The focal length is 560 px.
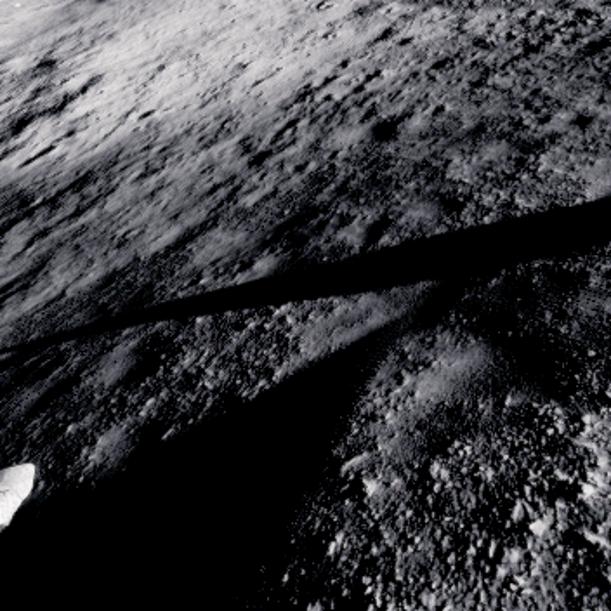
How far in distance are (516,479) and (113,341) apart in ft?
18.4

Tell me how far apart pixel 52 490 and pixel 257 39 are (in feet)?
82.3

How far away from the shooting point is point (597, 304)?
3.84m

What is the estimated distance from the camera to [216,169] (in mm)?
13698

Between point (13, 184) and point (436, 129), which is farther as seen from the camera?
point (13, 184)

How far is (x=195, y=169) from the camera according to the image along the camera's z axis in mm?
14217

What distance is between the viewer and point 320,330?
5460mm

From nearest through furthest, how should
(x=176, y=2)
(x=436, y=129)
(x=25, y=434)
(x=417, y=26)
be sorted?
(x=25, y=434) < (x=436, y=129) < (x=417, y=26) < (x=176, y=2)

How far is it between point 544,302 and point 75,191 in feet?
46.1

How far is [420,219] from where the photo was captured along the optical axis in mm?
7028

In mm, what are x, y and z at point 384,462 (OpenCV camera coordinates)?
(442, 838, 3004)

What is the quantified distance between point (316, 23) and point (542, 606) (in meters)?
28.1

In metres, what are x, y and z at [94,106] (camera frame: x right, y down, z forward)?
(-7.70, -7.55, 22.27)

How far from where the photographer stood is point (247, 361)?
541 centimetres

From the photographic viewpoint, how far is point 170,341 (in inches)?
254

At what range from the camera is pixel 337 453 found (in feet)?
10.7

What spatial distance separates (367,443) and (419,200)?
5.14m

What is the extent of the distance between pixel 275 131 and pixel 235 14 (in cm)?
1889

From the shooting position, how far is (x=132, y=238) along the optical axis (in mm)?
11456

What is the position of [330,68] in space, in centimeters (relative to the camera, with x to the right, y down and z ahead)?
(97, -837, 1927)

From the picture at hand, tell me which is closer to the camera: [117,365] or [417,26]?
[117,365]

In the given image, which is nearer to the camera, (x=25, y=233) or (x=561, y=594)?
(x=561, y=594)

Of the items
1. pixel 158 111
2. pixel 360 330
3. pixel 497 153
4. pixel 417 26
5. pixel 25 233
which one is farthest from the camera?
pixel 417 26
